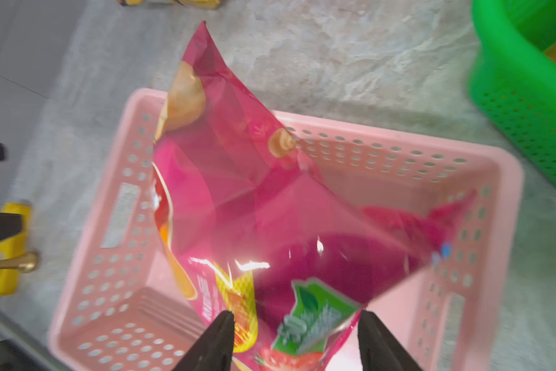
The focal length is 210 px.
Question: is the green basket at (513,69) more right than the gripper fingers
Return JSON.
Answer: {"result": true}

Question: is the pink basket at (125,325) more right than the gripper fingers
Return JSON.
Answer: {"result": false}

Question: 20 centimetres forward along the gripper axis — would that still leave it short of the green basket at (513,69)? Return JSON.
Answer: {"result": false}

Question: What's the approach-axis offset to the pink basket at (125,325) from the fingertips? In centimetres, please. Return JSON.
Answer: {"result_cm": 10.3}

